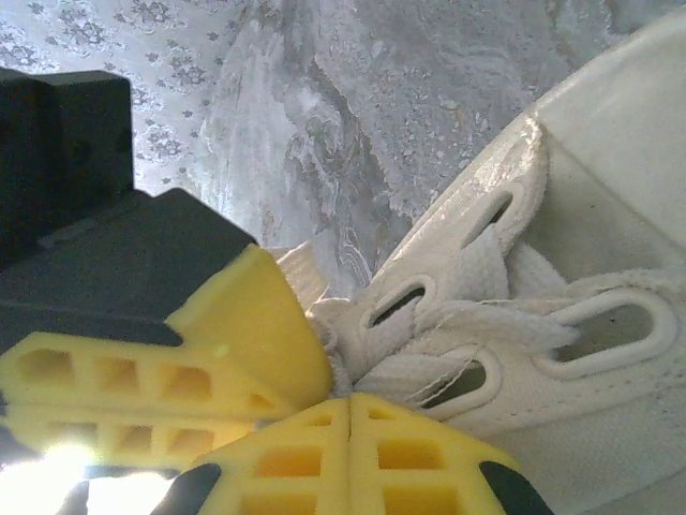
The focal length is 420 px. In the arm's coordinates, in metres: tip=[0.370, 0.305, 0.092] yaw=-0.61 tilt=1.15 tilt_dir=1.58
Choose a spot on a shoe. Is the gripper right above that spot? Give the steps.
Shoe: at (600, 376)
Spot straight below the gripper: (531, 417)
Error right in the picture ≈ 0.047 m
Error up in the picture ≈ 0.005 m
Picture right, in the arm's axes = (cos(yaw), sin(yaw)) = (cos(-0.61), sin(-0.61)) = (0.820, -0.573)
Picture up, in the arm's axes = (-sin(yaw), cos(yaw)) = (0.573, 0.820)
Move = error right * picture right + error up * picture up = 0.047 * (0.820, -0.573) + 0.005 * (0.573, 0.820) = (0.041, -0.023) m
New position = tip + move = (0.370, 0.305) + (0.041, -0.023) = (0.411, 0.282) m
Length of the move = sqrt(0.041^2 + (-0.023)^2) = 0.047 m
Lined up (within 0.02 m)? 0.047 >= 0.02, so no
